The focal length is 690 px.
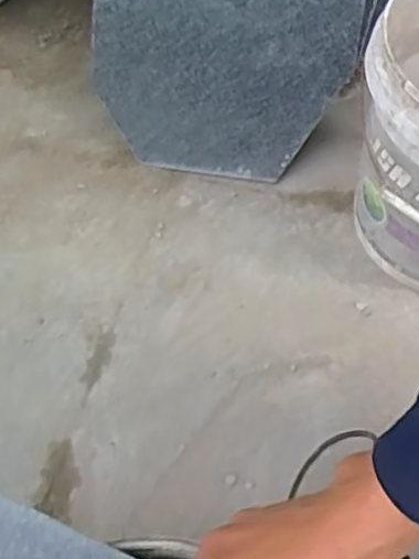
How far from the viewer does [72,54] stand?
1.285m

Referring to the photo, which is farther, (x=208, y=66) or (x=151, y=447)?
(x=208, y=66)

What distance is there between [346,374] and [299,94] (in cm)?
41.9

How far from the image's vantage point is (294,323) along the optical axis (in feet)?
3.258

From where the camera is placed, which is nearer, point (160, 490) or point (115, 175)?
point (160, 490)

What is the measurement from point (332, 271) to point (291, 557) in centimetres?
69.5

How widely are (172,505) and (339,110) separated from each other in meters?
0.714

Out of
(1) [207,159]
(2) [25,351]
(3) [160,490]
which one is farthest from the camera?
(1) [207,159]

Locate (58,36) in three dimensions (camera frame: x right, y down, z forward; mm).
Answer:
(-297, -476, 1312)

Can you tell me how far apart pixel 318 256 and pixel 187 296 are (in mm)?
206

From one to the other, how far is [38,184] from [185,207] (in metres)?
0.250

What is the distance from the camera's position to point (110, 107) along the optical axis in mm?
1098

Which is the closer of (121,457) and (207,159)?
(121,457)

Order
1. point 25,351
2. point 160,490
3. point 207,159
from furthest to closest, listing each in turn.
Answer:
point 207,159 → point 25,351 → point 160,490

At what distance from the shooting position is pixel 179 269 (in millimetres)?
1037

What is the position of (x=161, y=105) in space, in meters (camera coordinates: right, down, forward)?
(-0.077, -0.278, 1.071)

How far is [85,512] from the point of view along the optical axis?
857 mm

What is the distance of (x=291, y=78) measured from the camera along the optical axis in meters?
1.015

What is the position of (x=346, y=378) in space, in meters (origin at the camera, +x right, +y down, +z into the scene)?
(0.185, 0.129, 0.942)

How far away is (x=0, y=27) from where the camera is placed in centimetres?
133.9

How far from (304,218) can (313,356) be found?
22.6 centimetres

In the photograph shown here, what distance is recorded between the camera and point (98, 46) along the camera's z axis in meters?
1.050

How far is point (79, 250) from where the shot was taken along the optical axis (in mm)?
1068
